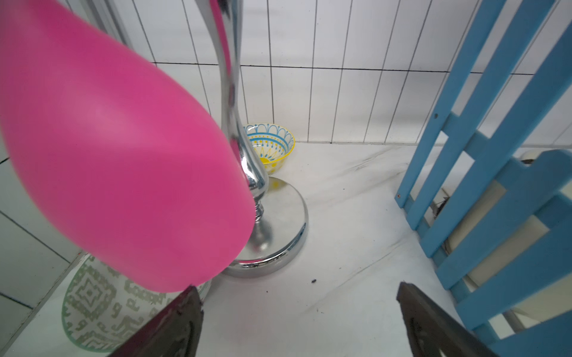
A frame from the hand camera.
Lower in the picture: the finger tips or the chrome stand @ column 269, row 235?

the finger tips

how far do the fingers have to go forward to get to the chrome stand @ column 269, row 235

approx. 12.5 cm

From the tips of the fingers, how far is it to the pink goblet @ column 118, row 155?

approx. 8.8 cm

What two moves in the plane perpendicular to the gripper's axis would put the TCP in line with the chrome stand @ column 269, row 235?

left 3.2 cm, then down 7.8 cm

